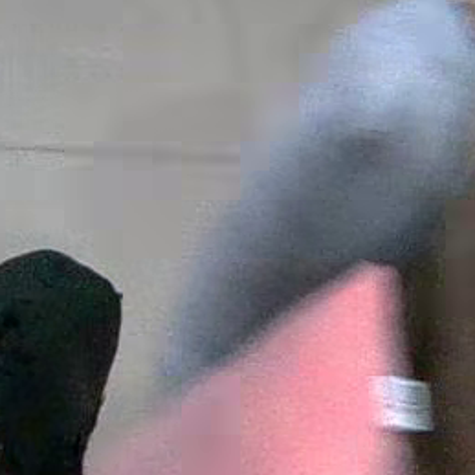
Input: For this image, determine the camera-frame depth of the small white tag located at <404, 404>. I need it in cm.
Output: Around 36.7 centimeters.
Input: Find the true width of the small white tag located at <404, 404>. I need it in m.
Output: 0.025 meters or so.
